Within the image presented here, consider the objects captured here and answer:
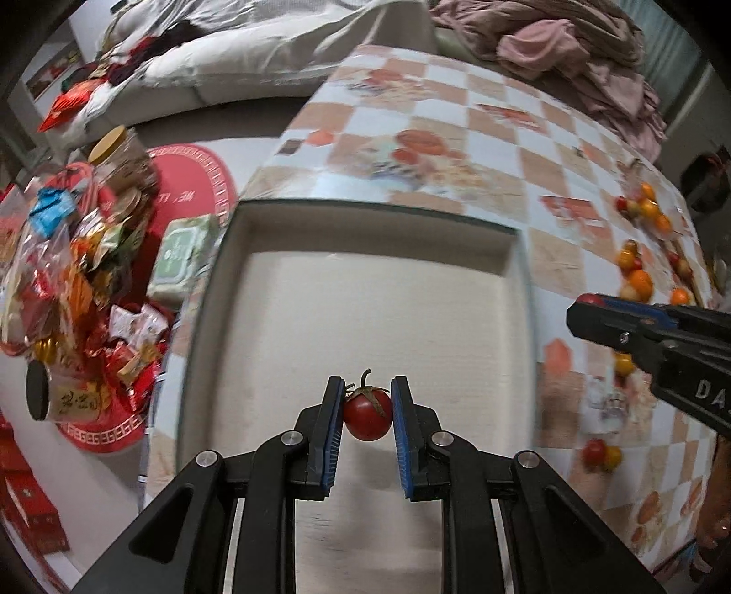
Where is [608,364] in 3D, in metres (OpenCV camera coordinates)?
(0.218, 0.048, 0.184)

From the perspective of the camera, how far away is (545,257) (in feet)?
0.70

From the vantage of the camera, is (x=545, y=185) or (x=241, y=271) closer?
(x=241, y=271)

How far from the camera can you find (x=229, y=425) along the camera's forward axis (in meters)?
0.16

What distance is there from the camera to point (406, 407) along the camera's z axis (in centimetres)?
9.7

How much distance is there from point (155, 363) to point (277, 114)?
4.027 ft

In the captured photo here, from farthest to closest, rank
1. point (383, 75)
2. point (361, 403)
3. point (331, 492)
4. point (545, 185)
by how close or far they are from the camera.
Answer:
point (383, 75) > point (545, 185) > point (331, 492) > point (361, 403)

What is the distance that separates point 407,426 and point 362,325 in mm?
105

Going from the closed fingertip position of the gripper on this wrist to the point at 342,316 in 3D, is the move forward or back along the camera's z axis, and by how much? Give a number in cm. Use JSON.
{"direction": "forward", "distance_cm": 5.6}

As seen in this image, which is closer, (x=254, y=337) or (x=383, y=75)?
(x=254, y=337)

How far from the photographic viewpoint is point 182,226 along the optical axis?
0.37m

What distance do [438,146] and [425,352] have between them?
0.21 metres

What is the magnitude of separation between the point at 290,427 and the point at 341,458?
0.04 m

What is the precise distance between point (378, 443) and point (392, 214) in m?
0.15

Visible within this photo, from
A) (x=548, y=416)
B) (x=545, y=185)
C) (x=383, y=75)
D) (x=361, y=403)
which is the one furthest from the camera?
(x=383, y=75)

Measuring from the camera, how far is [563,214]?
23.1cm

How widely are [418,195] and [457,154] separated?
80 millimetres

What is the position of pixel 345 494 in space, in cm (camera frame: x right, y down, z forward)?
(-1.4, 11.3, 14.8)

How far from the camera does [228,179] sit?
474 millimetres

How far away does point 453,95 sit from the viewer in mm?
291

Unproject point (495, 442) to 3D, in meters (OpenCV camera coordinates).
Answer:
(0.086, 0.088, 0.162)

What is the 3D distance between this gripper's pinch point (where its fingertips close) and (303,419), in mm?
44

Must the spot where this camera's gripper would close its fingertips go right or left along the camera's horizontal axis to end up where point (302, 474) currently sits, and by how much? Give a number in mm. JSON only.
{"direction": "left", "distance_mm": 18}

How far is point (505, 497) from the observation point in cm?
6.1

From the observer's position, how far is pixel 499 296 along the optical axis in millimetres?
198

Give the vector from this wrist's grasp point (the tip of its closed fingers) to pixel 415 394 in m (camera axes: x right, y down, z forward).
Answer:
(0.030, 0.017, 0.041)
